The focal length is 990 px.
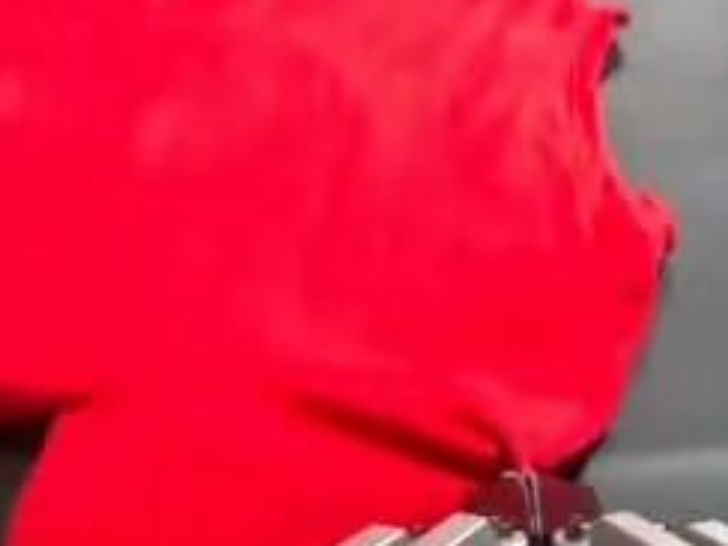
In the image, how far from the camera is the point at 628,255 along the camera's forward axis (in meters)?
0.35

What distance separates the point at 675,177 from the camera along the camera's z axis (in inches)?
16.83

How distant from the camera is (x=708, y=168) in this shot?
1.419 ft

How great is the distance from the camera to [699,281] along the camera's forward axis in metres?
0.37

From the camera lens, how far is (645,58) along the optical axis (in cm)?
52.3

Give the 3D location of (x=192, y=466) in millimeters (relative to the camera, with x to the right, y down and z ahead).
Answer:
(-48, 55, 286)

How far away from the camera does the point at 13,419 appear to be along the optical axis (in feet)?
1.08

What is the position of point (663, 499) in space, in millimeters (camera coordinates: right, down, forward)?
(91, 68, 289)

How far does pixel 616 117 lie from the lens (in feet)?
1.55

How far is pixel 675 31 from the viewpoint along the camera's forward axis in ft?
1.80

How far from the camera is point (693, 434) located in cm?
30.9

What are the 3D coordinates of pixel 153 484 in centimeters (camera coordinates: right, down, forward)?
(-5.7, 5.9, 28.1)
